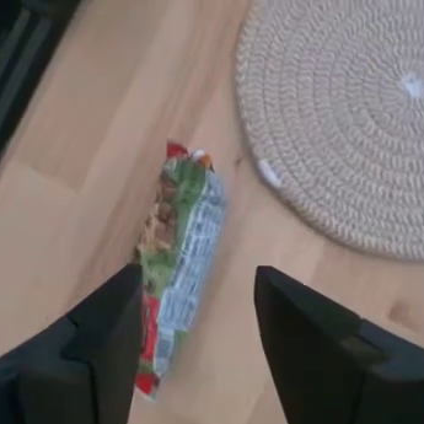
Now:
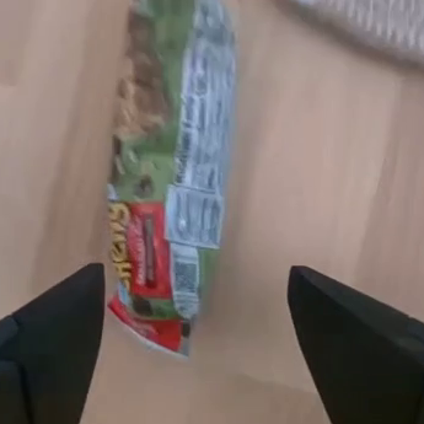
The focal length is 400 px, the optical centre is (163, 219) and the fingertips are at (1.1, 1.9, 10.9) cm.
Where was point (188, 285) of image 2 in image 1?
[164, 354]
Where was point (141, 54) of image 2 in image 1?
[165, 203]
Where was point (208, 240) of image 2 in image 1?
[182, 326]
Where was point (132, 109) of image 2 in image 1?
[152, 235]
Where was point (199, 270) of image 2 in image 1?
[172, 345]
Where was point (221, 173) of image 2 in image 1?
[199, 286]
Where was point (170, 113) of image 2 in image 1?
[175, 244]
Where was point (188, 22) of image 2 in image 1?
[199, 190]
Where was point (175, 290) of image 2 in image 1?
[155, 356]
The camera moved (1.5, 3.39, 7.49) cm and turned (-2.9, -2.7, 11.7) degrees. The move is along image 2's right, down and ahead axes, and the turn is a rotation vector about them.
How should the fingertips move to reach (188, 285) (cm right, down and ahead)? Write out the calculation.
Match in image 1: (164, 354)
Lens distortion: small
With the camera's turn undone = (164, 354) rotated by (2.9, 2.7, -11.7) degrees = (208, 327)
Shift in y = 327 - 285 = 42 px
Pixels from centre = 327 - 219 = 108 px
Depth = (focal length × move down - pixels from centre × move ahead) / shift = (400 × 3.39 - 108 × 7.49) / 42 = (1356 - 808.92) / 42 = 547.08 / 42 = 13.0 cm
Right of the camera = (x - centre x) × depth / focal length = (188 - 163) × 13.0 / 400 = 0.8 cm
Down from the camera = (y - centre y) × depth / focal length = (285 - 219) × 13.0 / 400 = 2.1 cm
Offset = (right, down, depth) - fingertips = (0.8, 2.1, 13.0) - (1.1, 1.9, 10.9) = (-0.3, 0.2, 2.1) cm
Would the fingertips close on that exact spot? no
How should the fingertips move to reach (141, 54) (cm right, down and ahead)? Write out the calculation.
Match in image 1: (165, 203)
Lens distortion: small
With the camera's turn undone = (165, 203) rotated by (2.9, 2.7, -11.7) degrees = (178, 181)
Shift in y = 181 - 54 = 127 px
Pixels from centre = 181 - 219 = -38 px
Depth = (focal length × move down - pixels from centre × move ahead) / shift = (400 × 3.39 - (-38) × 7.49) / 127 = (1356 - (-284.62)) / 127 = 1640.62 / 127 = 12.9 cm
Right of the camera = (x - centre x) × depth / focal length = (141 - 163) × 12.9 / 400 = -0.7 cm
Down from the camera = (y - centre y) × depth / focal length = (54 - 219) × 12.9 / 400 = -5.3 cm
Offset = (right, down, depth) - fingertips = (-0.7, -5.3, 12.9) - (1.1, 1.9, 10.9) = (-1.8, -7.2, 2.0) cm
Would the fingertips close on that exact spot? no
